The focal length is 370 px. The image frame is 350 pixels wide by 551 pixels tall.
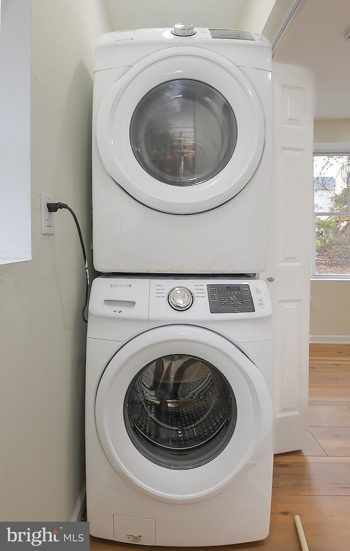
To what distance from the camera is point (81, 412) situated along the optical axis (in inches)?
54.3

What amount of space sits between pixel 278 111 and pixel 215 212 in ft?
2.61

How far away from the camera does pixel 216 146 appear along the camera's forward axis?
129 centimetres

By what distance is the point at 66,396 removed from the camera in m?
1.20

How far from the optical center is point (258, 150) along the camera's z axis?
47.6 inches

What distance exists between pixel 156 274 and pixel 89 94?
79 cm

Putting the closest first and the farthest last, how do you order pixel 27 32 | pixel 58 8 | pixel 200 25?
pixel 27 32 < pixel 58 8 < pixel 200 25

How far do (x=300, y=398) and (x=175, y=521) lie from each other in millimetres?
893

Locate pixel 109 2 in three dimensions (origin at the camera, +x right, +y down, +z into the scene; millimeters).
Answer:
(-341, -1424, 1939)

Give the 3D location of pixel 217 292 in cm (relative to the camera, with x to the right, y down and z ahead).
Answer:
(14, 6, 121)

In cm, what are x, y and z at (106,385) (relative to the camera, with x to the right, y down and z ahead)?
(-21, 34, 115)

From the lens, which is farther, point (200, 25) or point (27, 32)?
point (200, 25)

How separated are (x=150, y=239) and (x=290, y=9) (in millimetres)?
1145

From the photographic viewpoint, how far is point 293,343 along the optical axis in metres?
1.80

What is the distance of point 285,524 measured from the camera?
1.35 m

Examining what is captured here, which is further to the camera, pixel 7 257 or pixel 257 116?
pixel 257 116

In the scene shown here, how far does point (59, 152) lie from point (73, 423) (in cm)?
89

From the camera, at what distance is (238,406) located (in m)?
1.15

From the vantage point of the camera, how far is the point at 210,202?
1.21m

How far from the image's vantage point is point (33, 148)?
0.93 meters

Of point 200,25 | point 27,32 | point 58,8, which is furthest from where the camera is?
point 200,25

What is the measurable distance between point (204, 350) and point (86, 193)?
76cm

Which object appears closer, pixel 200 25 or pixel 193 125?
pixel 193 125
